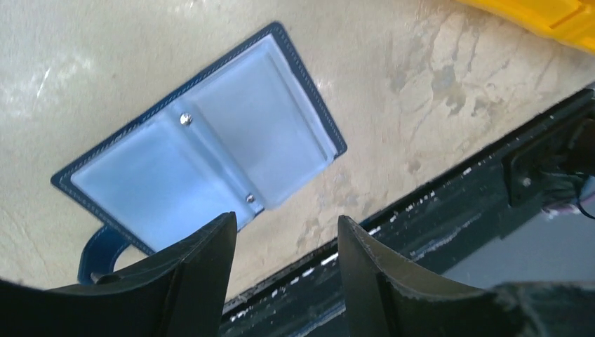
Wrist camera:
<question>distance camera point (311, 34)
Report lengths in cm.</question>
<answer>About 19.3 centimetres.</answer>
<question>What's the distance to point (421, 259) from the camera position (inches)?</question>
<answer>About 12.3 inches.</answer>
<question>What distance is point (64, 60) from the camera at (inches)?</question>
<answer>About 6.0 inches.</answer>
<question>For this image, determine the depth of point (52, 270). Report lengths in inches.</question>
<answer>About 7.4 inches.</answer>
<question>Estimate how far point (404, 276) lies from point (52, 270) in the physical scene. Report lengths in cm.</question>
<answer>About 21.9 centimetres.</answer>
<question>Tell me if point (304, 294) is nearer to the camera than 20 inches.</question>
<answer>Yes.</answer>
